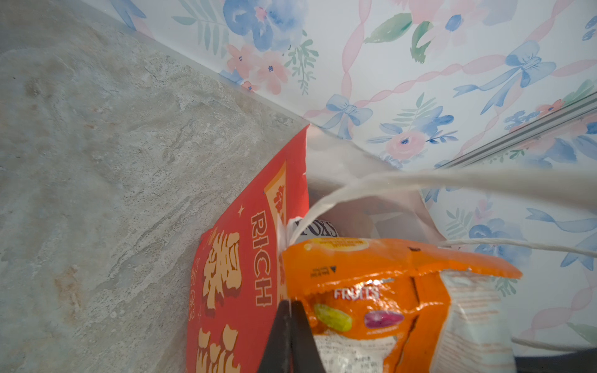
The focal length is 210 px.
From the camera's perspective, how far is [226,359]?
12.2cm

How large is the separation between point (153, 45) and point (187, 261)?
389 millimetres

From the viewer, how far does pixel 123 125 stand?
314mm

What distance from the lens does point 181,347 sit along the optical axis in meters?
0.253

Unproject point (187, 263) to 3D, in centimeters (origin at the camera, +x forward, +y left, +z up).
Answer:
(29.2, 15.8, -10.2)

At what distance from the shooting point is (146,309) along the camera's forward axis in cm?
24.8

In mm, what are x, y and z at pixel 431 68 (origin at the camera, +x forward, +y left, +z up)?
(510, -315, 260)

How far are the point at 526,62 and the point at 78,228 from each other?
89.4 centimetres

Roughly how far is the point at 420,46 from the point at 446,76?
121 mm

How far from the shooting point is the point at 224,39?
433 millimetres

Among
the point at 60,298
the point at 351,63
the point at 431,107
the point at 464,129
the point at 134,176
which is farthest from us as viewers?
the point at 464,129

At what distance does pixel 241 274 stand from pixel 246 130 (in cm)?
37.1

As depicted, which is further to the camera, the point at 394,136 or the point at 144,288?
the point at 394,136

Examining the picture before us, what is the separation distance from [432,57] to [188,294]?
2.124ft

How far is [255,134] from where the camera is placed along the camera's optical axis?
459 mm

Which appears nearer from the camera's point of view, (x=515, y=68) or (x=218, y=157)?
(x=218, y=157)

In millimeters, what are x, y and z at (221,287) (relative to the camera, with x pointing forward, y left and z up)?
(145, 55, -67)

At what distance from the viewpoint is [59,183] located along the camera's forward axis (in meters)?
0.247

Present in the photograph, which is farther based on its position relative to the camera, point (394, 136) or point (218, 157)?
point (394, 136)

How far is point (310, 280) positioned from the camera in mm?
83

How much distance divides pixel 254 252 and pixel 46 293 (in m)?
0.263

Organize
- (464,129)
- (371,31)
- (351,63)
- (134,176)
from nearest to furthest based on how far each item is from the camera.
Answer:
(134,176) < (371,31) < (351,63) < (464,129)

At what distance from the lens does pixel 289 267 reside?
88mm
